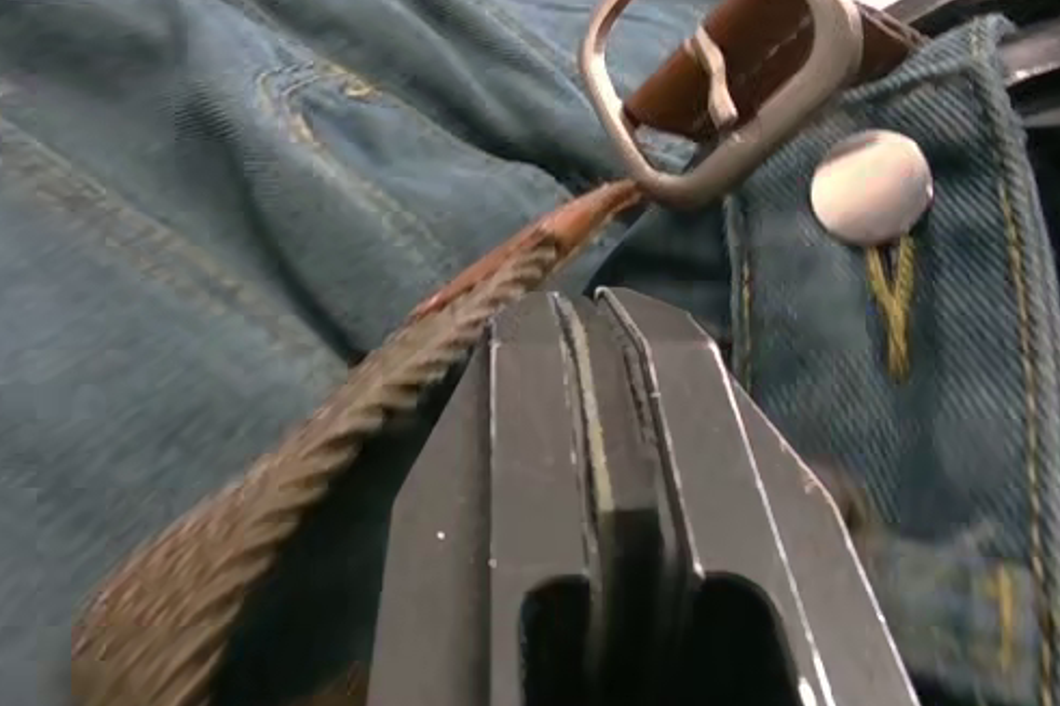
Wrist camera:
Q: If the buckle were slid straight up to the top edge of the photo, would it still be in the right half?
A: Yes.
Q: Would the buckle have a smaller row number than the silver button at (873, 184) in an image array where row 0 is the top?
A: Yes.
